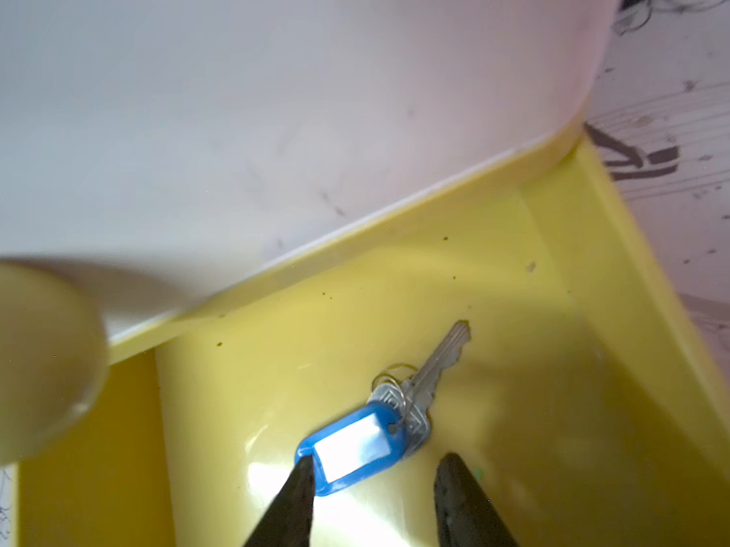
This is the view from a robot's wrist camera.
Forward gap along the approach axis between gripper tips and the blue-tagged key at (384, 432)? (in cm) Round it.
2 cm
